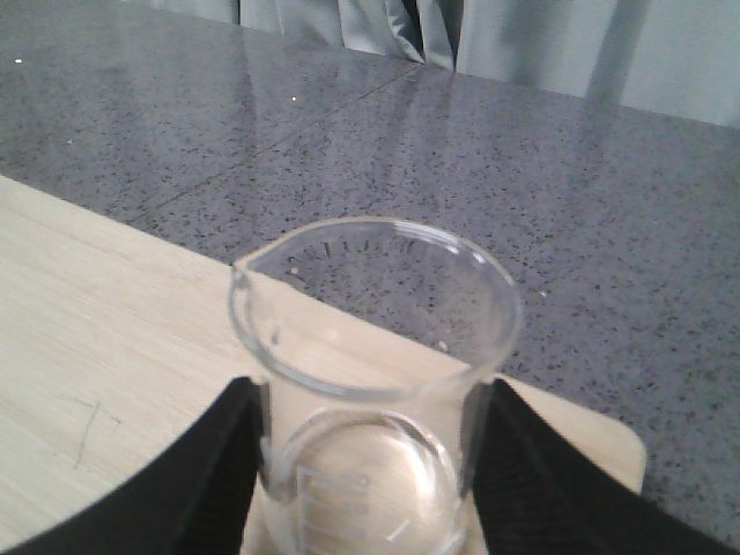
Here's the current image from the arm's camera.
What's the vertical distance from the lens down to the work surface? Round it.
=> The camera is at 14 cm.
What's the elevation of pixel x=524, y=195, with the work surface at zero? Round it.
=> Its height is 0 cm.
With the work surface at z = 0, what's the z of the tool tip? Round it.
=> The drop is 5 cm.
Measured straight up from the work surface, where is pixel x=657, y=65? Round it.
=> It's 3 cm up.
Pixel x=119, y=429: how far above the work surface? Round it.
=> Its height is 2 cm.
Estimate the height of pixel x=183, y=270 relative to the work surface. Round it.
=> It's 2 cm up.
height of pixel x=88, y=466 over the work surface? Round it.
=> Its height is 2 cm.
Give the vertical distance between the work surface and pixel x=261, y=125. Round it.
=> Its height is 0 cm.
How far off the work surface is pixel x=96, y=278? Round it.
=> It's 2 cm up.
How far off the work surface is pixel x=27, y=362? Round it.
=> Its height is 2 cm.
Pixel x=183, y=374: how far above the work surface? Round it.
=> Its height is 2 cm.
